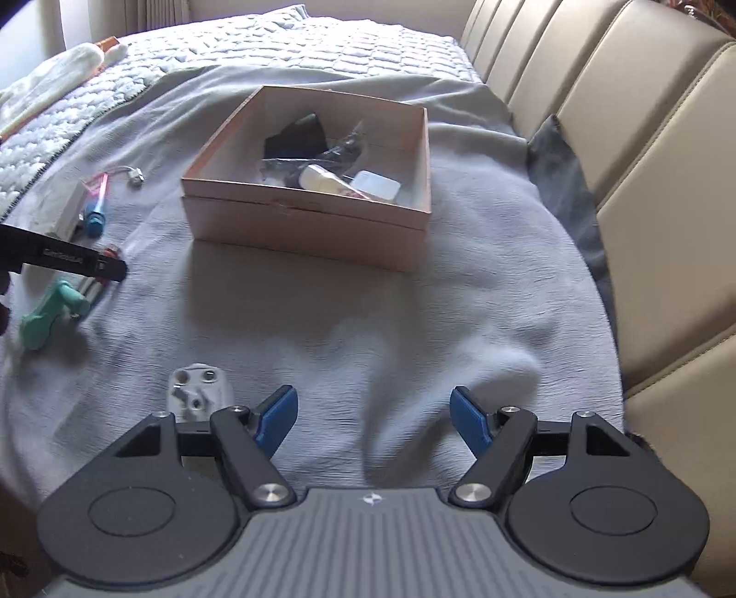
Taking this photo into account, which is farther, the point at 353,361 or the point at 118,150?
the point at 118,150

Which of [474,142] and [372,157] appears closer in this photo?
[372,157]

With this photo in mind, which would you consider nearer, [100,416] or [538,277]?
[100,416]

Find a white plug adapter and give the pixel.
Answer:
[198, 391]

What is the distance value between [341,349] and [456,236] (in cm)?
16.4

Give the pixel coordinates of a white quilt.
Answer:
[229, 41]

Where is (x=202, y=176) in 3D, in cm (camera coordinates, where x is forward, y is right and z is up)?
(25.2, -14.6, 11.6)

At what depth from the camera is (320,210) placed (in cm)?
24.3

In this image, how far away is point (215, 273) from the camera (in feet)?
0.855

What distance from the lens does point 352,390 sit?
0.215m

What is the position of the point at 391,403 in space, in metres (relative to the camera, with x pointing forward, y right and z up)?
(0.217, 0.012, -0.059)

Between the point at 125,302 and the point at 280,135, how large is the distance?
9.42 inches

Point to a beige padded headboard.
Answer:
[644,137]

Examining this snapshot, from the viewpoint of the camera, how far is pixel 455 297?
0.281 metres

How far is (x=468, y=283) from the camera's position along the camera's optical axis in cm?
29.1

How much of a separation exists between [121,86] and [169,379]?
0.760m

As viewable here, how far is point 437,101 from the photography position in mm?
452

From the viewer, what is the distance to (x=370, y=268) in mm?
289

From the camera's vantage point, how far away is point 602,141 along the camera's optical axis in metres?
0.278

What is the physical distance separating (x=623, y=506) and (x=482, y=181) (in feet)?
1.279
